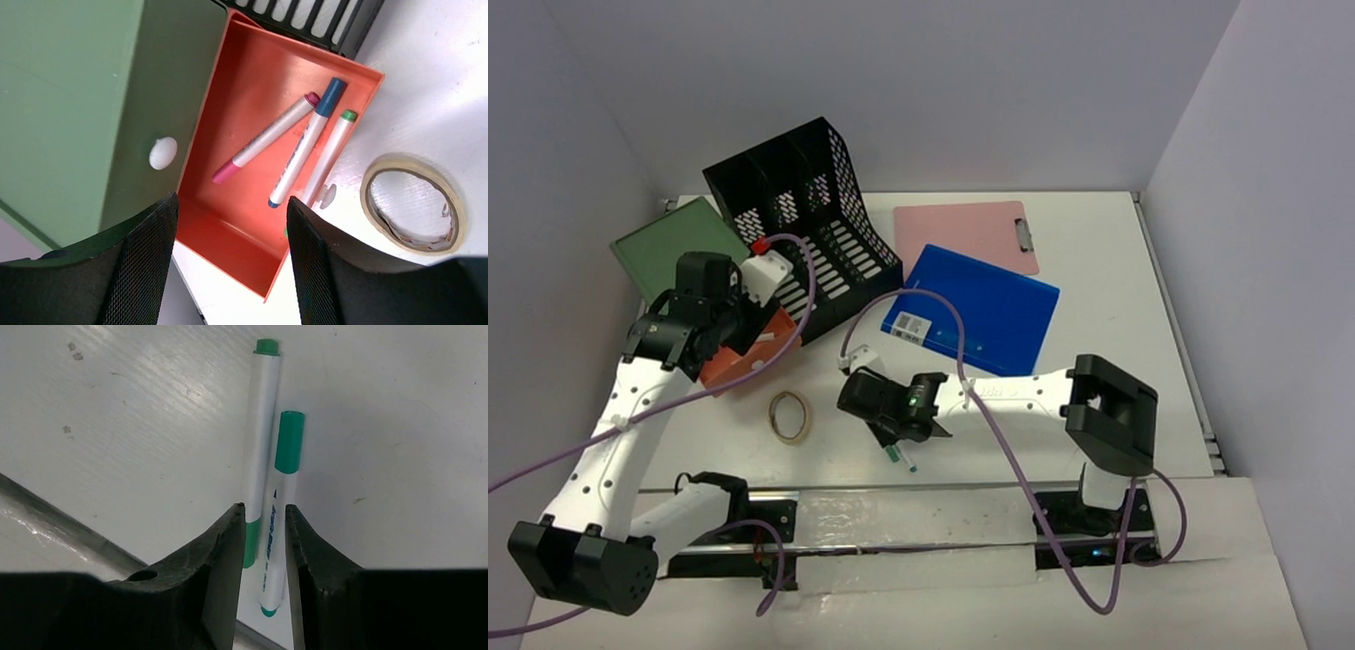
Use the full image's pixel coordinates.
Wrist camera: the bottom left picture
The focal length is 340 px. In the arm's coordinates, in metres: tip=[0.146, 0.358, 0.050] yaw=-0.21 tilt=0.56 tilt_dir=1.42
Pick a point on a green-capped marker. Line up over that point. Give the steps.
Green-capped marker: pixel (282, 488)
Spot straight below the gripper: (269, 482)
Gap right in the image ≈ 0.007 m
Gap up in the image ≈ -0.003 m
Image right, in the arm's axes = (cos(yaw), sin(yaw)) = (cos(-0.21), sin(-0.21)) = (0.978, -0.208)
Image up, in the arm's axes = (-sin(yaw), cos(yaw)) = (0.208, 0.978)
Move = gap right × image right + gap up × image up = 0.007 × (0.978, -0.208) + (-0.003) × (0.208, 0.978) = (0.006, -0.004) m
New position = tip + move = (0.146, 0.358) + (0.006, -0.004) = (0.152, 0.354) m
Distance to move = √(0.006² + (-0.004)²) = 0.007 m
Lined up before moving (within 0.02 m)? 0.007 < 0.02, so yes
